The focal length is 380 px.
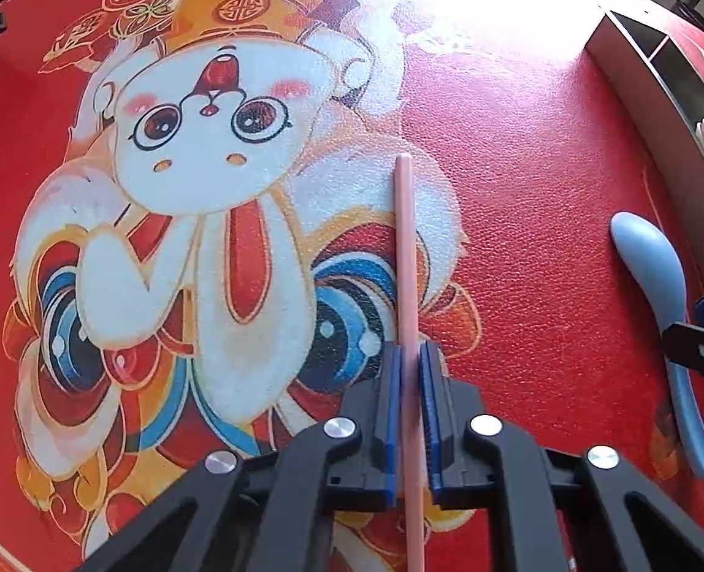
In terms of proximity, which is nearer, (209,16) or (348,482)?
(348,482)

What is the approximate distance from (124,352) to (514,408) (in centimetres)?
14.9

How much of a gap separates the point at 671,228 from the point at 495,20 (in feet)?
0.61

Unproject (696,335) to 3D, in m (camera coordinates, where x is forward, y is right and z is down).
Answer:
(0.103, 0.135, 0.023)

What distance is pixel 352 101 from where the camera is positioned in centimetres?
16.6

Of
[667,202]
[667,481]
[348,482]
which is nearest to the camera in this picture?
[348,482]

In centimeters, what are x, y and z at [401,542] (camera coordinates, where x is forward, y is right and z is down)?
(11.1, 1.4, 9.2)

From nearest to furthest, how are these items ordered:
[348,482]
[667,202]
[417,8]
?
1. [348,482]
2. [667,202]
3. [417,8]

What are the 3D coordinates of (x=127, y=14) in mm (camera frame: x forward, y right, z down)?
(187, -177, -191)

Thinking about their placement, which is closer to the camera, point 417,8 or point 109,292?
point 109,292

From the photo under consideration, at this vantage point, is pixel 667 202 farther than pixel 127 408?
Yes

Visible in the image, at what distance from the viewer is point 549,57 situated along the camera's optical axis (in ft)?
0.64

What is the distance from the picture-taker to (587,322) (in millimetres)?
140

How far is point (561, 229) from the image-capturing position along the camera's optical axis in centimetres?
15.3

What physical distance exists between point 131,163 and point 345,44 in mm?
130

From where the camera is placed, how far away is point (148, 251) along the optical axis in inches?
5.41

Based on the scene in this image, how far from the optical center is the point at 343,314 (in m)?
0.14

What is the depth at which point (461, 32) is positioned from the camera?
0.19 m

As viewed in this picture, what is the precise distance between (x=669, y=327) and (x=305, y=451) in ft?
0.49

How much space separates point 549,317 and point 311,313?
0.10 metres

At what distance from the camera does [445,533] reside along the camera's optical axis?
11.2 cm

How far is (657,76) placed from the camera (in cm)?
14.9
